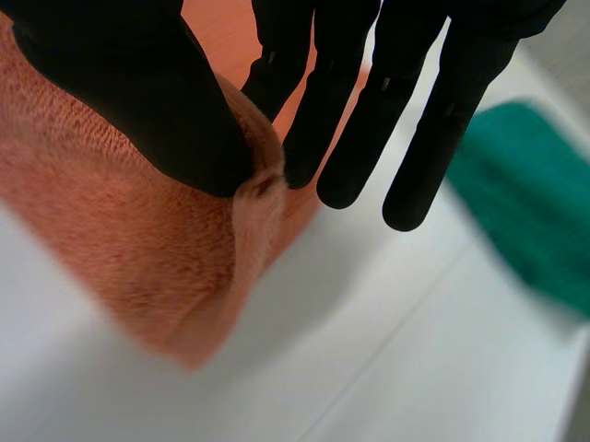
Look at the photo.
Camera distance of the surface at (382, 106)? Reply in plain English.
The image puts the surface at (382, 106) at a depth of 12.7 cm.
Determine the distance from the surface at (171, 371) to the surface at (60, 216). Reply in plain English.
The distance separating the surface at (171, 371) and the surface at (60, 216) is roughly 10.1 cm.
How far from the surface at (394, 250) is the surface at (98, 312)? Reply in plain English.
The straight-line distance between the surface at (98, 312) and the surface at (394, 250) is 19.4 cm.
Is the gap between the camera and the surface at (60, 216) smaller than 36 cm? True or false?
true
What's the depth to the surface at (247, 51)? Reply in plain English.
The surface at (247, 51) appears at a camera distance of 26.3 cm.
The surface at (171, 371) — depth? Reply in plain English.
Measured from the camera, the surface at (171, 371) is 19.3 cm away.
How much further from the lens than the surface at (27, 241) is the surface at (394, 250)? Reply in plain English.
From the viewpoint, the surface at (394, 250) is farther than the surface at (27, 241) by approximately 8.1 cm.
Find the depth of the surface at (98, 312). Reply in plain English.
In camera coordinates, the surface at (98, 312) has a depth of 18.8 cm.
